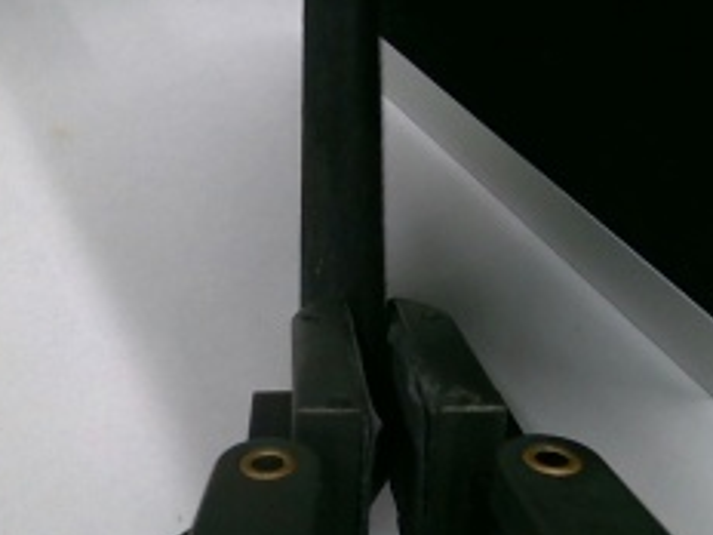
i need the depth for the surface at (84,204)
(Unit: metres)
0.190 metres.
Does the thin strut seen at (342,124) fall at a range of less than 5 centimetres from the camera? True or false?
False.
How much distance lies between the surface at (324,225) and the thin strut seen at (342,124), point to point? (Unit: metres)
0.018 metres.
